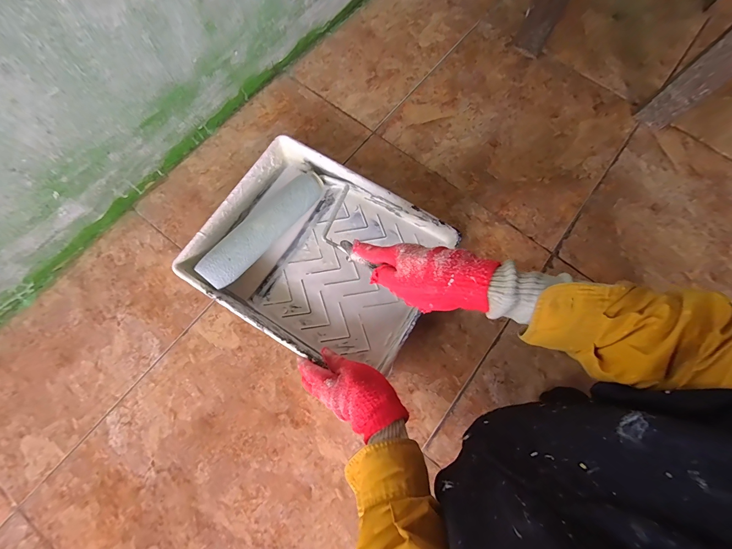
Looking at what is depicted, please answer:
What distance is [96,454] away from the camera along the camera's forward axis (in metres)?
0.464

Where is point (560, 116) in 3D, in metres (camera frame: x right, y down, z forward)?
(0.395, -0.321, 0.651)

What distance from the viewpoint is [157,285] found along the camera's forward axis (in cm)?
53.6

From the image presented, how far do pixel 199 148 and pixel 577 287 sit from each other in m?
0.656

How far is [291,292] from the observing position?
507 mm

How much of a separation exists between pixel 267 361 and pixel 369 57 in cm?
64.8

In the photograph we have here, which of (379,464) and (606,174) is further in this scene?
(606,174)

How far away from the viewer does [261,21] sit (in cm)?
56.3

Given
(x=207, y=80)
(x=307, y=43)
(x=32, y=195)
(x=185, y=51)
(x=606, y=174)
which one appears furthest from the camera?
(x=307, y=43)

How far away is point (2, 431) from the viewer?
1.552ft

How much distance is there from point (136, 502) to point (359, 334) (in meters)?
0.389

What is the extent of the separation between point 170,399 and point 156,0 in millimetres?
555

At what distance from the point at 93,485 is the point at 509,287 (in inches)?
24.19

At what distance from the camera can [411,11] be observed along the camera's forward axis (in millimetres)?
727

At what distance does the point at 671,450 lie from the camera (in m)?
0.194

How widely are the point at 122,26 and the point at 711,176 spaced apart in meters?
1.014

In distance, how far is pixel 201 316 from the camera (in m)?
0.524

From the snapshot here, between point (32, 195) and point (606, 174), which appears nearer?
point (32, 195)

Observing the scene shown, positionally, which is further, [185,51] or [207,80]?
[207,80]

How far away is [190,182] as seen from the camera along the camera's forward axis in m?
0.589

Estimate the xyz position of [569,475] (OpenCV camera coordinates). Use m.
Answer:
(0.162, 0.159, 0.254)

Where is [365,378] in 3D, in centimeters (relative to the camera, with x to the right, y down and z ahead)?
(-0.1, 12.8, 39.5)

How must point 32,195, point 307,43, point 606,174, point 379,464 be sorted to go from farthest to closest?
point 307,43
point 606,174
point 32,195
point 379,464
